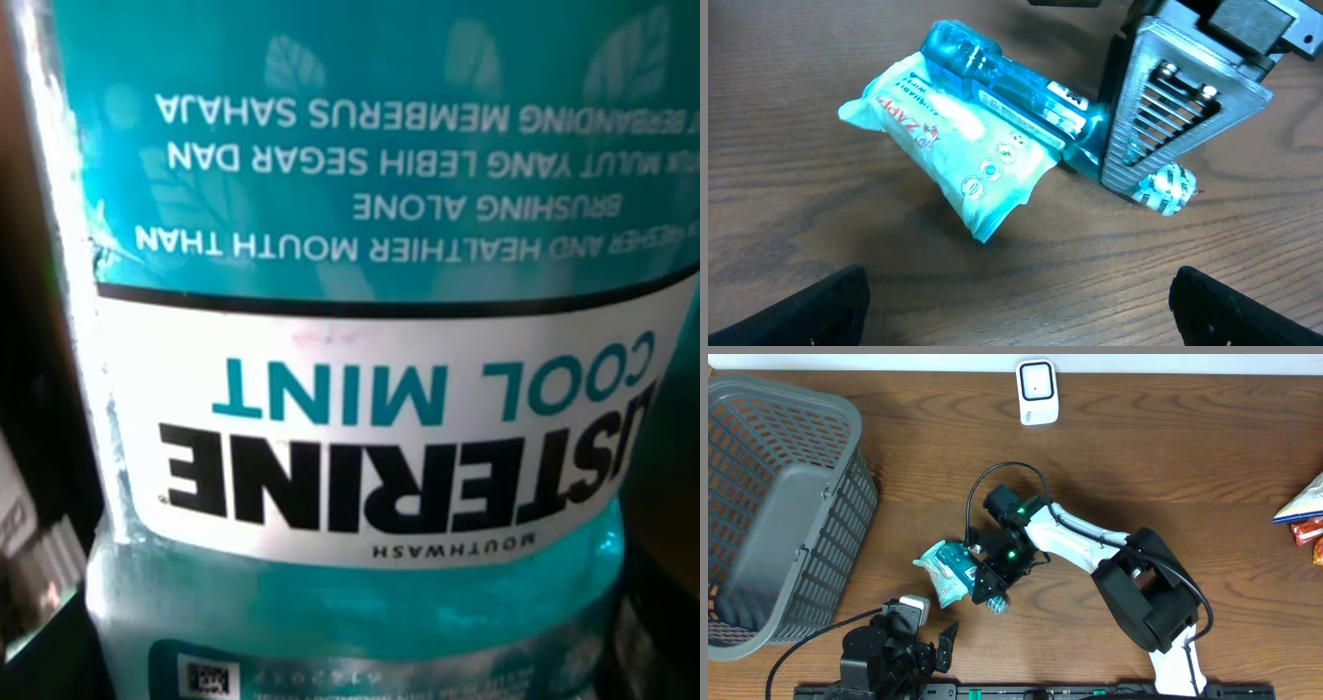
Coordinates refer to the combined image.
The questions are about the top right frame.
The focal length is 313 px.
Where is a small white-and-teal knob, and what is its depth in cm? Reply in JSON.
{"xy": [1164, 188], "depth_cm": 17.2}
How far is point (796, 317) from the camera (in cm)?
6.7
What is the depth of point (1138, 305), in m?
0.200
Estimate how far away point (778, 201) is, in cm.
18.5
